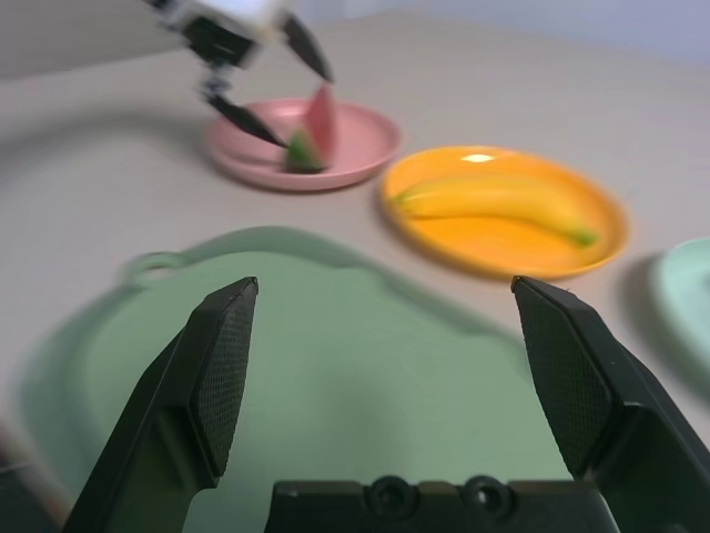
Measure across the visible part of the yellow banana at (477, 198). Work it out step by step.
True size ≈ 12.8 cm
Edge pixels: (412, 187), (580, 216)
Size in pixels = √((580 - 412)² + (216 - 187)²) = 170 px
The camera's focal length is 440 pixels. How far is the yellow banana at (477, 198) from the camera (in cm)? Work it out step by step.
Distance from the camera = focal length × true size / size in pixels = 440 × 12.8 / 170 = 33.1 cm
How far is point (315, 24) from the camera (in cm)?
85.0
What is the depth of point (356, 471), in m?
0.19
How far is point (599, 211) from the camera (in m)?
0.34
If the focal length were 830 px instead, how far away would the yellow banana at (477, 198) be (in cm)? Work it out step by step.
Distance from the camera = focal length × true size / size in pixels = 830 × 12.8 / 170 = 62.5 cm
